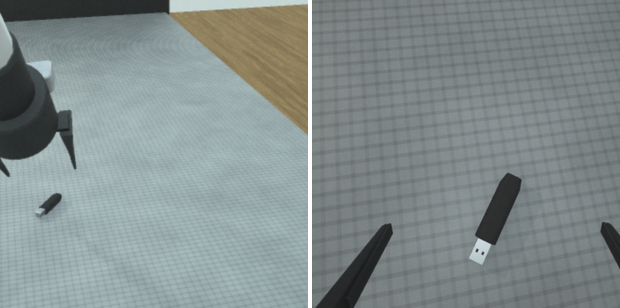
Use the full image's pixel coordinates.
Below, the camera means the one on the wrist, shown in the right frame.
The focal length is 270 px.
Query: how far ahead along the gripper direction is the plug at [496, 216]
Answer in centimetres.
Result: Around 3.9 cm forward.
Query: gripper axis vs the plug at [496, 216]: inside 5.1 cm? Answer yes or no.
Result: yes
